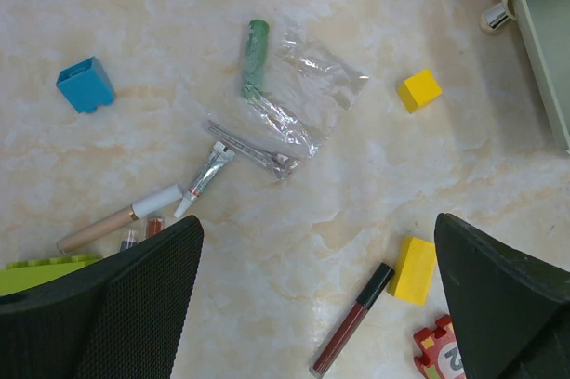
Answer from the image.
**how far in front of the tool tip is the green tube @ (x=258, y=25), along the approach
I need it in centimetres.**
23.8 cm

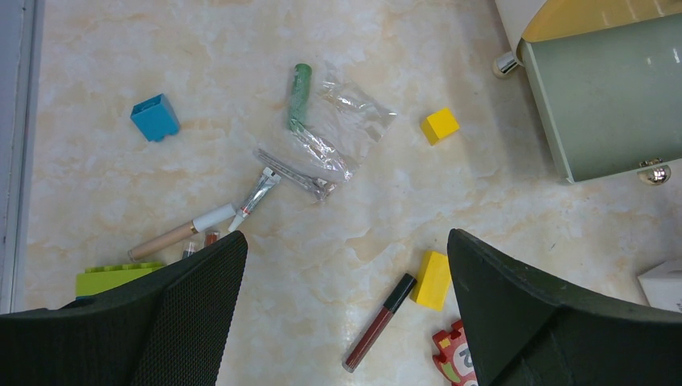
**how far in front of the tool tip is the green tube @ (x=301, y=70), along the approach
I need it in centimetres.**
23.9 cm

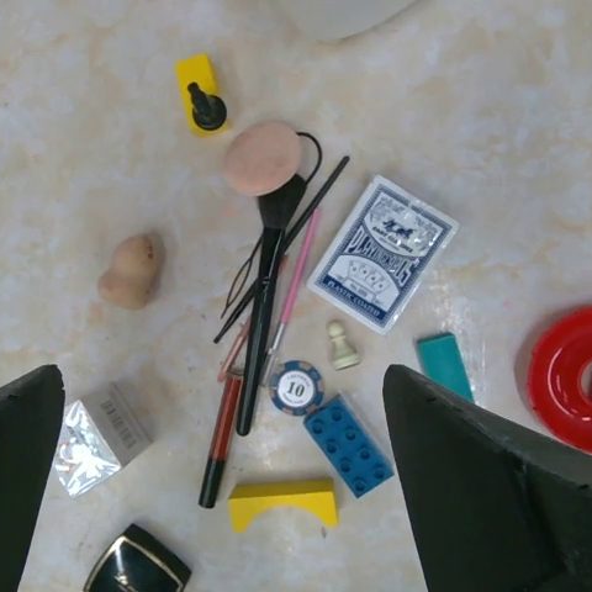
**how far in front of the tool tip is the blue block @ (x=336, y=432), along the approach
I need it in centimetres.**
8.8 cm

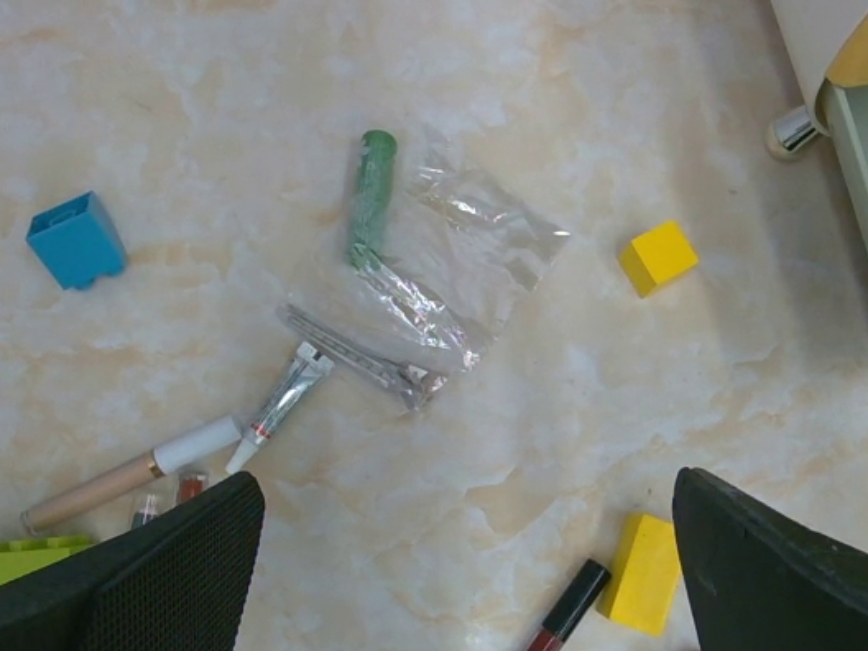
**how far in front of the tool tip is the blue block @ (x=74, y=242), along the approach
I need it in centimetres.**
18.3 cm

